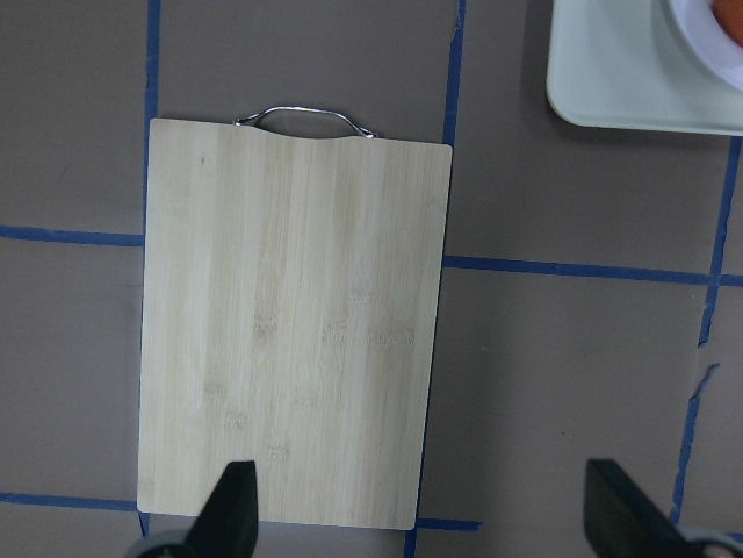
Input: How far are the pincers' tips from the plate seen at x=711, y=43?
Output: The gap is 44.9 centimetres.
